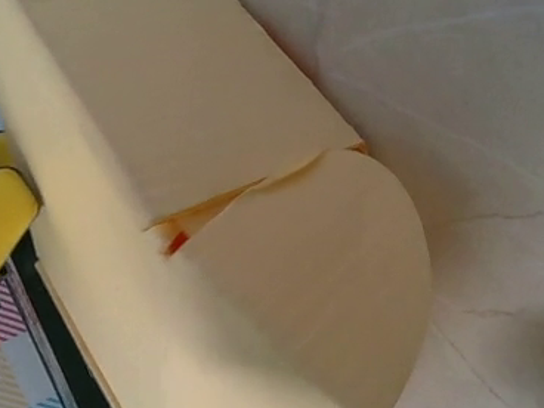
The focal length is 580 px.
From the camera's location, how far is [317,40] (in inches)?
4.29

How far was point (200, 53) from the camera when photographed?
109 millimetres

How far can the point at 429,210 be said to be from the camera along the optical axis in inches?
3.92

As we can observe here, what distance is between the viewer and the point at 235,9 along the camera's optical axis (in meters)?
0.117

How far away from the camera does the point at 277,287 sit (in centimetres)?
8.6

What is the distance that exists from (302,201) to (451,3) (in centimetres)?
3.6

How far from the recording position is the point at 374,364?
8.3 centimetres

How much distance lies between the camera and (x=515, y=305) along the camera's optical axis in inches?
3.57

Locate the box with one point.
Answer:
[187,145]

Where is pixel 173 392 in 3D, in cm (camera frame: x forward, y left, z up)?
(12.3, 2.1, -4.1)

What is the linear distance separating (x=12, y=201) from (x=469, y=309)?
0.128 m

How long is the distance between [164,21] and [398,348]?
7.3 centimetres

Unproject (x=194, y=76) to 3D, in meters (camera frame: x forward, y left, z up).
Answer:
(0.105, 0.014, 0.022)

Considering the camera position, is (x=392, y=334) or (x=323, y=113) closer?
(x=392, y=334)

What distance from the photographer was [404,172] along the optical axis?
10.1cm

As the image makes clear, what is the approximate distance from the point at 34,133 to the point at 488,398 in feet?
0.373
